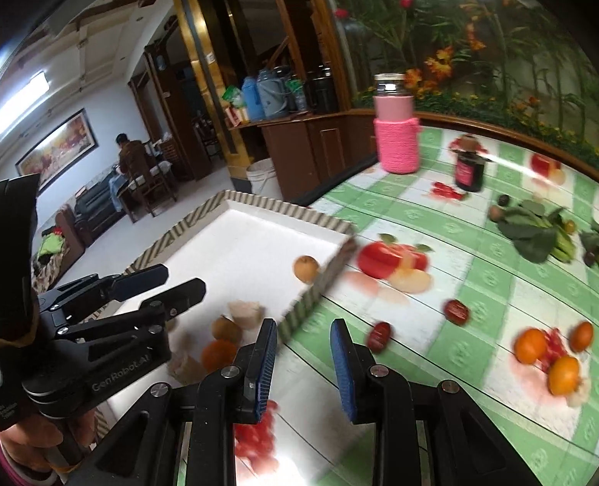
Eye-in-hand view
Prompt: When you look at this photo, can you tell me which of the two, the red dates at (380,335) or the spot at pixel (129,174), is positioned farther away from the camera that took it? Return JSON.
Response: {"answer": "spot at pixel (129,174)"}

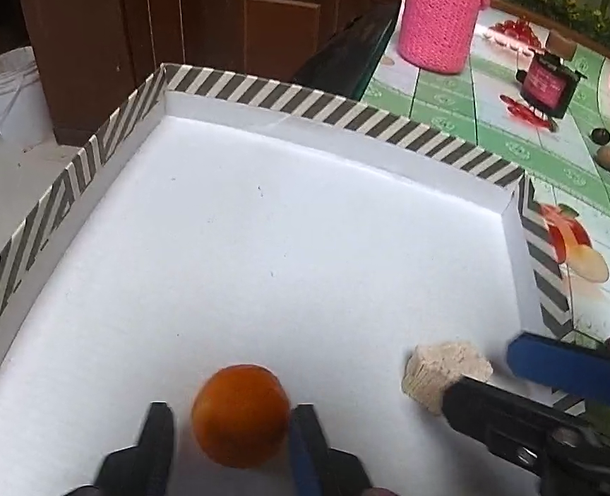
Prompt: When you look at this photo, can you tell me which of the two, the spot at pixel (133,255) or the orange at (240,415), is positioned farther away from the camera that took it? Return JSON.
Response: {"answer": "spot at pixel (133,255)"}

